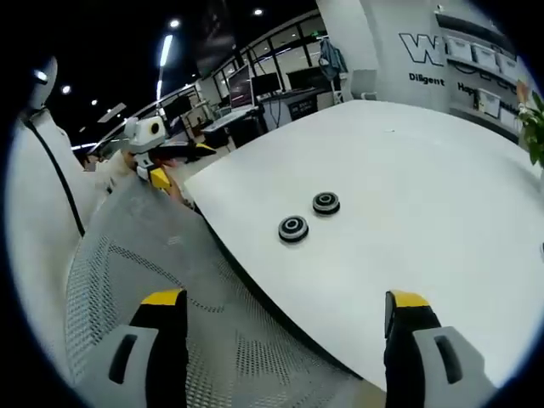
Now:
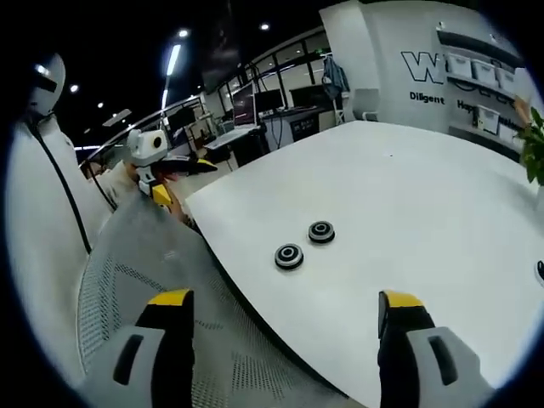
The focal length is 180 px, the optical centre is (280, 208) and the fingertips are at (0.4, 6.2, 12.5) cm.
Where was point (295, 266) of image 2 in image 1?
[299, 238]
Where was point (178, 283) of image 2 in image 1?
[177, 265]
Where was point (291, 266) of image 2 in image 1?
[296, 238]
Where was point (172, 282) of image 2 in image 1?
[172, 264]
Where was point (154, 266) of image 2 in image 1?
[152, 248]
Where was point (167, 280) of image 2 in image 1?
[166, 261]
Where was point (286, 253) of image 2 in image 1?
[290, 225]
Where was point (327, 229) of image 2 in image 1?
[332, 200]
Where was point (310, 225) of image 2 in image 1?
[314, 196]
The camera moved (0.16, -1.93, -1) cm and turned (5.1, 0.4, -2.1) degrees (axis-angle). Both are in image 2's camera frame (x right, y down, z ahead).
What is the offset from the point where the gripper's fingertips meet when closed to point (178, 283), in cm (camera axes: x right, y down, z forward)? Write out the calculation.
Same point in image 1: (177, 265)
Lens distortion: too large to triangulate
Depth ≈ 23.8 cm
Right of the camera ≈ -16.2 cm
Down from the camera ≈ 11.9 cm
Offset = (right, down, depth) − fingertips = (-16.2, 11.9, 23.8) − (0.4, 6.2, 12.5) = (-16.6, 5.7, 11.3) cm
If I closed now, would that point be between the fingertips? no
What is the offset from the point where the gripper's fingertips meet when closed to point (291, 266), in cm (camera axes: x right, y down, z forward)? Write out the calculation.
Same point in image 1: (296, 238)
Lens distortion: too large to triangulate
Depth ≈ 25.6 cm
Right of the camera ≈ 1.7 cm
Down from the camera ≈ 8.5 cm
Offset = (right, down, depth) − fingertips = (1.7, 8.5, 25.6) − (0.4, 6.2, 12.5) = (1.3, 2.3, 13.1) cm
If I closed now, would that point be between the fingertips? no
